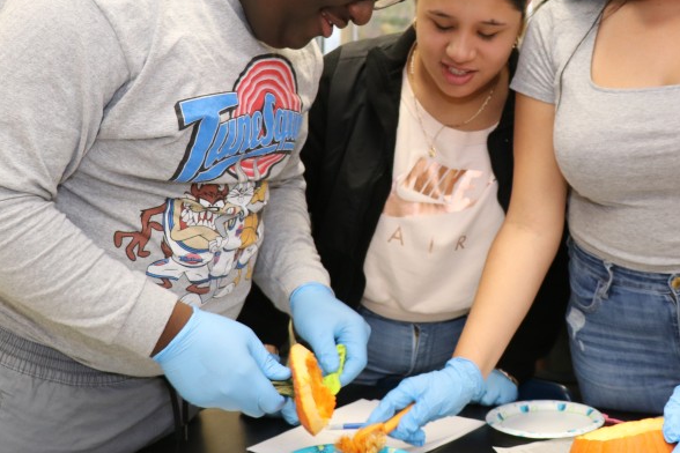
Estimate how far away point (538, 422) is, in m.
1.405
